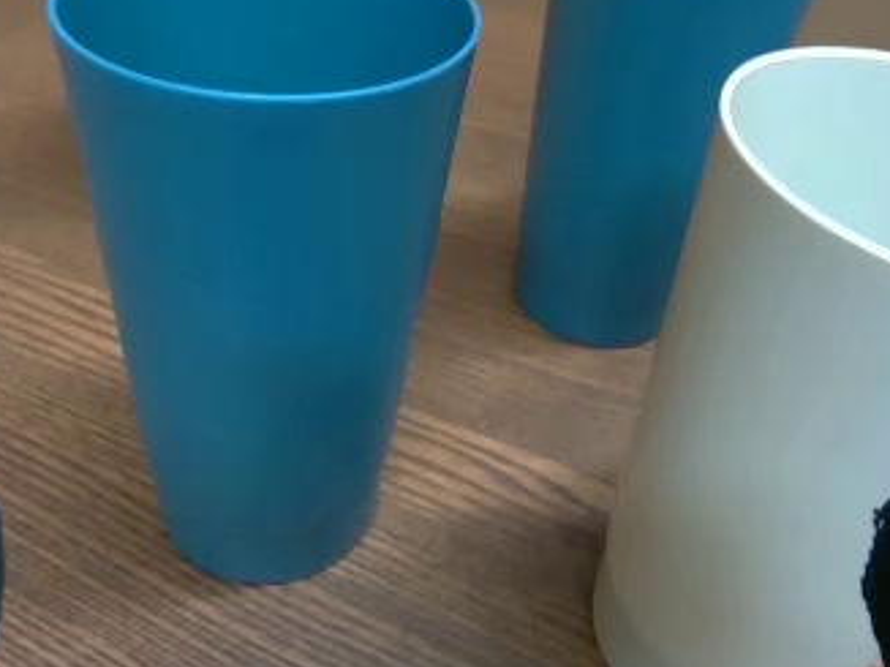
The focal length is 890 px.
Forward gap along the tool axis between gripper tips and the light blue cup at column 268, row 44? 6.4 inches
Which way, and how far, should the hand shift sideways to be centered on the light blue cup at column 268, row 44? Left: 1.8 inches
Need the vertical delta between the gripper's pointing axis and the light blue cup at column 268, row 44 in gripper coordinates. Up: 0.4 inches
